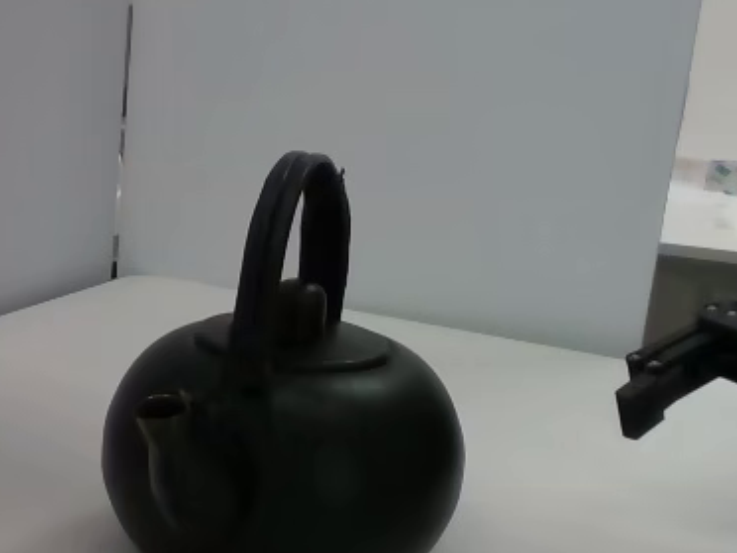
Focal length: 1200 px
[request] Depth estimate for point (656, 137), please. Give it in metres. Number only.
[reply] 0.814
[request] please estimate depth for point (72, 494)
Give it in metres. Number only.
[reply] 0.503
[request] So which is further, point (662, 458) or point (143, 141)?
[reply] point (143, 141)
[request] Report the point-to-point distance between point (565, 100) and point (111, 129). Give it in metres. Number only.
[reply] 0.327
[request] Point (660, 371) is how far from the camera (metres)? Number only.
[reply] 0.435
[request] Determine whether point (565, 100) is located at a distance greater than 0.37m from the camera. Reply YES or NO.
[reply] YES
[request] Give me the depth of point (111, 129). Give it in metres. Number only.
[reply] 0.885
[request] Compute the norm of the vector from point (660, 371) to point (72, 494). Give it in metres. Number only.
[reply] 0.245
